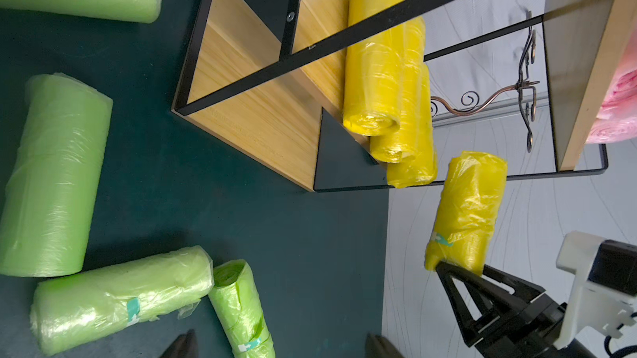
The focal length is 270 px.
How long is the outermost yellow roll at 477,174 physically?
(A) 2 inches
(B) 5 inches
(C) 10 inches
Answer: B
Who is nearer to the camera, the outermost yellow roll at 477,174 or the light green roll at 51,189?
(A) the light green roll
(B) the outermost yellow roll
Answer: A
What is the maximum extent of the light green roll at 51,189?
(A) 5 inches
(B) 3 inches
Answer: A
